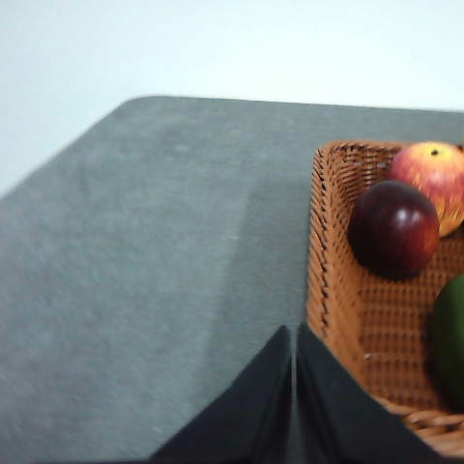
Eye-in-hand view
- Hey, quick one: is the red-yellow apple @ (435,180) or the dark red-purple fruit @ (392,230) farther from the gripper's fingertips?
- the red-yellow apple
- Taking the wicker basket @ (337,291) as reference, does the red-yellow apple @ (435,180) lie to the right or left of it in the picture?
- right
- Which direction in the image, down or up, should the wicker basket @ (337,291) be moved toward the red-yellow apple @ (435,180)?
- up
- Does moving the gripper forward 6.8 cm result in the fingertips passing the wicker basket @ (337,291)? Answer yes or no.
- no
